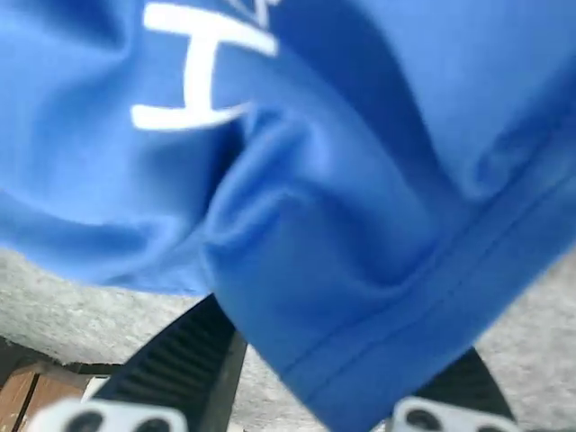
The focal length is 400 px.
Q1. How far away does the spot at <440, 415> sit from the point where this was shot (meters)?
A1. Roughly 0.072 m

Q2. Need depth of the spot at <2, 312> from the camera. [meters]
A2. Roughly 0.206 m

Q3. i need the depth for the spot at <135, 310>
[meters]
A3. Roughly 0.172 m

